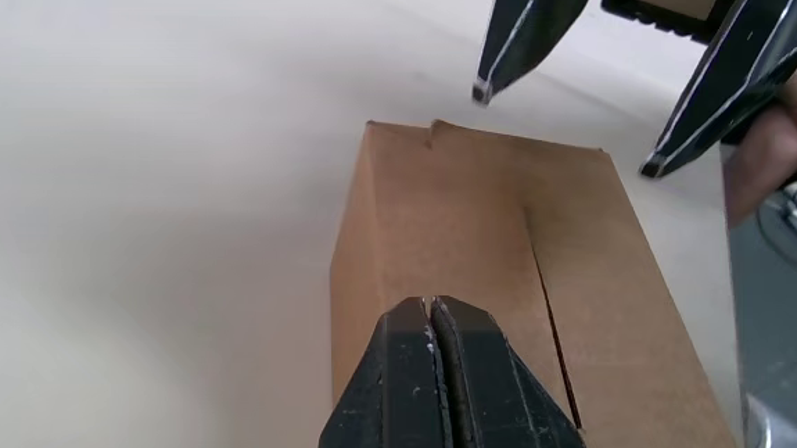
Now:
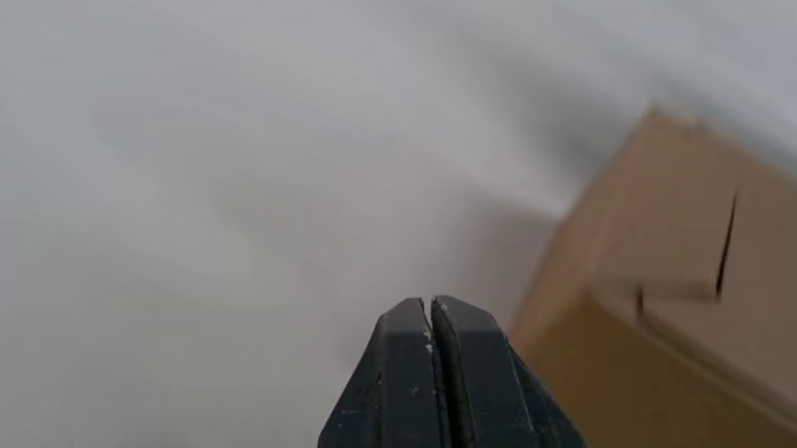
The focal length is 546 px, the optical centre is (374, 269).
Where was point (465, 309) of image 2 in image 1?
on the gripper
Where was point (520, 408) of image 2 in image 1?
on the gripper
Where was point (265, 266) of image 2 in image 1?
out of view
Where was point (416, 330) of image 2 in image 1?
on the gripper
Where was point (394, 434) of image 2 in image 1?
on the gripper
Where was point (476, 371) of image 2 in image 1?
on the gripper
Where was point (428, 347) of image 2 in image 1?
on the gripper
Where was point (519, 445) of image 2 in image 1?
on the gripper
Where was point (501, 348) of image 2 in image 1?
on the gripper
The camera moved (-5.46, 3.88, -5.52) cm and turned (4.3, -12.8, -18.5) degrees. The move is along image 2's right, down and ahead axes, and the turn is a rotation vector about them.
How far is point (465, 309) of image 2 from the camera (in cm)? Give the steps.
Match in image 1: it moves with the camera, so can't triangulate
Estimated depth ≈ 8.0 cm
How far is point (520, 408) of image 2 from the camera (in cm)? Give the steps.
Match in image 1: it moves with the camera, so can't triangulate
Estimated depth ≈ 6.3 cm
